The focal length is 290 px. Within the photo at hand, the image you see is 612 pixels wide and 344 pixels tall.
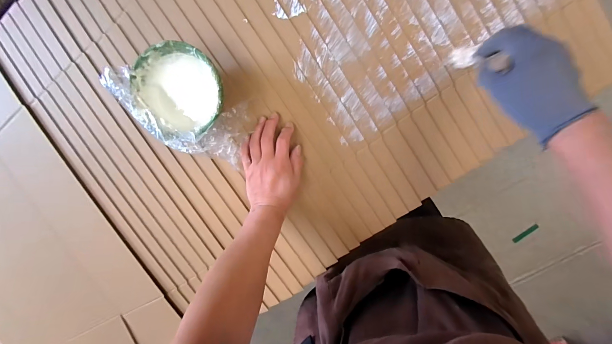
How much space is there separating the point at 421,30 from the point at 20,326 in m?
1.047

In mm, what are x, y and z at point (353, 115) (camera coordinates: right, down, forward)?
(76, -90, 464)

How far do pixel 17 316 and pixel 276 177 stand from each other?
2.442ft

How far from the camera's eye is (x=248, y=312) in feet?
1.029

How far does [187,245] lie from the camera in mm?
537

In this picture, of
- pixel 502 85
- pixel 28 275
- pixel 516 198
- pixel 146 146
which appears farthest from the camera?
pixel 516 198

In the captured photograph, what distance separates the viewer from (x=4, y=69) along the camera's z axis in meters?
0.515

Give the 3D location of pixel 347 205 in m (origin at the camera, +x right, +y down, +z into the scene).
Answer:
(0.071, 0.057, 0.495)

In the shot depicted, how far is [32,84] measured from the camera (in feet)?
1.683

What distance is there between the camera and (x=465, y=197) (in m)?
1.244

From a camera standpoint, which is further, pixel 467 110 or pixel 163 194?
pixel 163 194

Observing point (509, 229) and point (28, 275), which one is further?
point (509, 229)

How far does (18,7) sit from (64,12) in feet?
0.279

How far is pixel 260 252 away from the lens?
14.74 inches

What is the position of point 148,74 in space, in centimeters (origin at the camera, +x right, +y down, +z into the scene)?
(-23.3, -14.4, 43.0)

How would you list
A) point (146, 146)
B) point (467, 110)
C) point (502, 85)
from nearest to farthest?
point (502, 85) < point (467, 110) < point (146, 146)

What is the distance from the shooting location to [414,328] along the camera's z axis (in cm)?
35.3

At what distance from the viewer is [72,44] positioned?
1.605ft

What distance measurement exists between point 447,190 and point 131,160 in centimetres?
116.8

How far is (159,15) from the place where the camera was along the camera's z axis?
464mm

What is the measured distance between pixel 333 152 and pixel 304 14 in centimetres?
21.7

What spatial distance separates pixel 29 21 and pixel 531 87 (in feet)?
2.472

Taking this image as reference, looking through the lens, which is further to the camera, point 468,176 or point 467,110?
point 468,176
